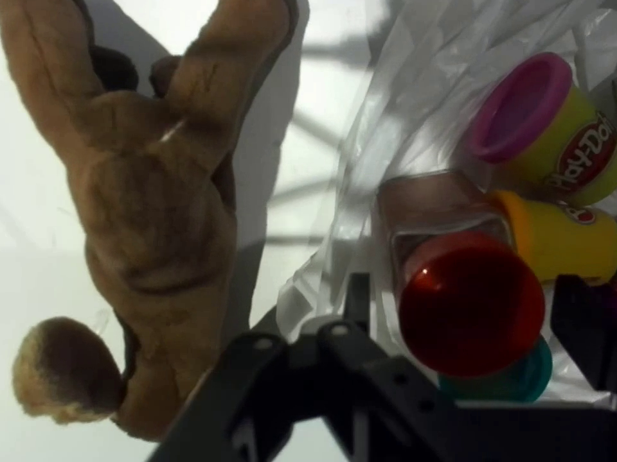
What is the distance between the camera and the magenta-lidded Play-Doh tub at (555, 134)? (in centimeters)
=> 18cm.
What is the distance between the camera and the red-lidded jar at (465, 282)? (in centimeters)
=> 14cm.
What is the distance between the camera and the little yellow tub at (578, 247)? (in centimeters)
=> 20cm.
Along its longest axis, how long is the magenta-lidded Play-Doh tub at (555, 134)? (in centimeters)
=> 7cm.
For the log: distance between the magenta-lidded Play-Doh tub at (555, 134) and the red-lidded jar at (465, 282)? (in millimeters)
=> 80mm.
